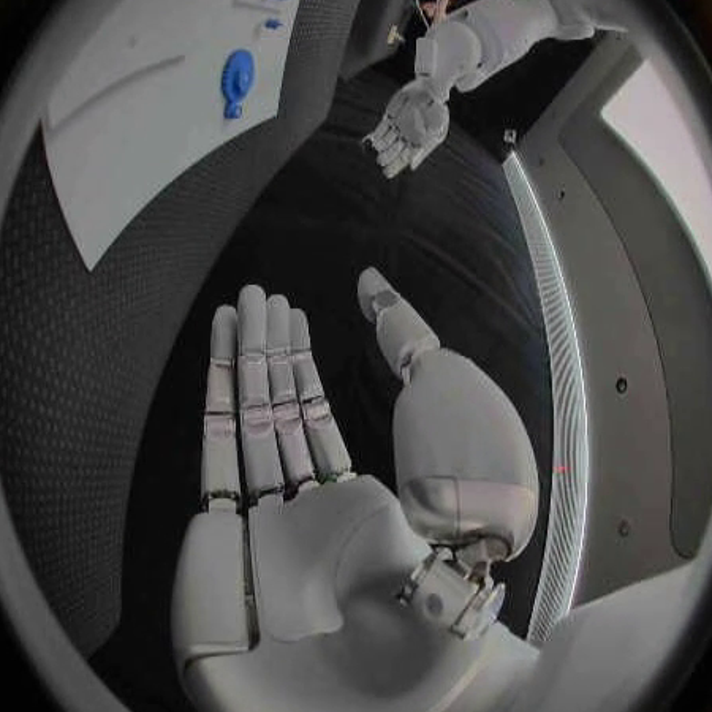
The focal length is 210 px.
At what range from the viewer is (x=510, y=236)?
1.382m

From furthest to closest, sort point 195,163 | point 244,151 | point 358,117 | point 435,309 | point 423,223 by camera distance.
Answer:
point 358,117, point 423,223, point 435,309, point 244,151, point 195,163

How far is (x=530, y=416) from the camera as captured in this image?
0.901 meters

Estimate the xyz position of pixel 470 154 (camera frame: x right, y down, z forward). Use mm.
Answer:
(1233, -1738, 1712)

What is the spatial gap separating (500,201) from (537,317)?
1.028 meters

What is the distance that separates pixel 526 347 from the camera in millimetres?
1045

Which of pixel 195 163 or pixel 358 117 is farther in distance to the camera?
pixel 358 117

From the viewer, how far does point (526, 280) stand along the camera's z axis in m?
1.263

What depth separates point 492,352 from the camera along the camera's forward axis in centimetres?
94.6

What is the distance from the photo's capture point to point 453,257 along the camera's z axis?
3.470 feet

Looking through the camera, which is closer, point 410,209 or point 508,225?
point 410,209

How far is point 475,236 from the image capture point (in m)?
1.200

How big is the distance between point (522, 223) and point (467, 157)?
2.544 feet

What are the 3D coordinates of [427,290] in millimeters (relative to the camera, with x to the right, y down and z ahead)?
(329, -241, 930)

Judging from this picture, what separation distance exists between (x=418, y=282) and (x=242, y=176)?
2.559 feet

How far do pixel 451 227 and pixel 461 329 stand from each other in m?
0.587

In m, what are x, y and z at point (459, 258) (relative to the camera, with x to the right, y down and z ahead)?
(0.580, -0.437, 1.071)

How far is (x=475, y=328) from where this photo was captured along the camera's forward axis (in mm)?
953

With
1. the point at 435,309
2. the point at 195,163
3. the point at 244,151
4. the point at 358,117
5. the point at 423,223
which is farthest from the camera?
the point at 358,117

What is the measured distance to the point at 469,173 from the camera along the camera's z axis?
151.7 centimetres

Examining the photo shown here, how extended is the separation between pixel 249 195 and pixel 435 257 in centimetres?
90.5

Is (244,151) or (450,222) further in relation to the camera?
(450,222)

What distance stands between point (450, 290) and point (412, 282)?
22.8cm
